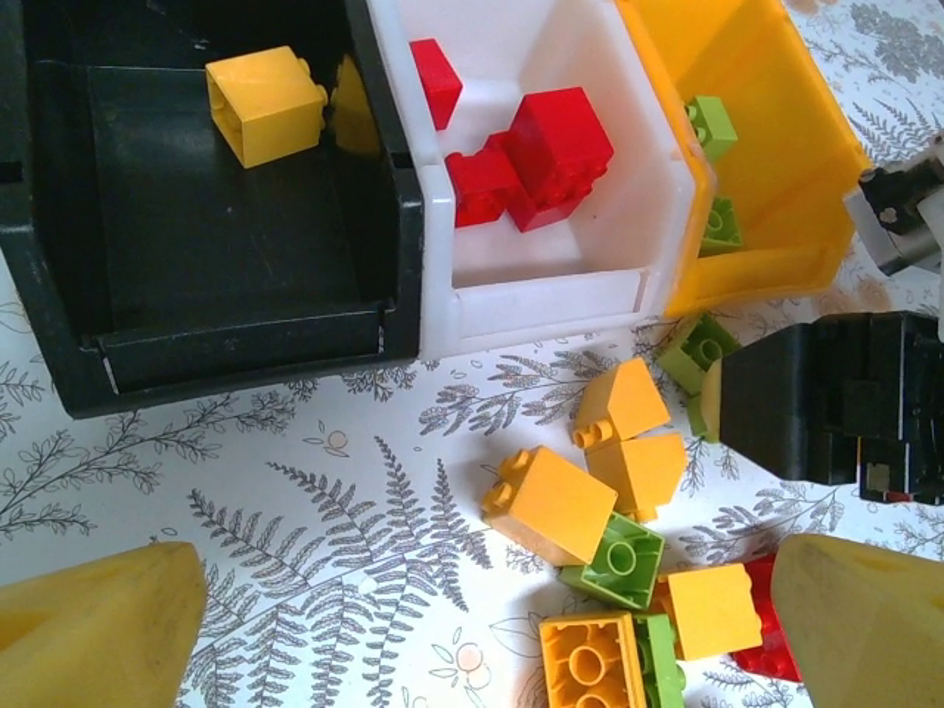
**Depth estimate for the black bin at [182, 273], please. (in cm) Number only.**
23.6

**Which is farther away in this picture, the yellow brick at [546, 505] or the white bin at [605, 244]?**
white bin

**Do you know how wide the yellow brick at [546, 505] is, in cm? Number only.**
4.8

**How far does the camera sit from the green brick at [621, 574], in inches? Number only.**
9.1

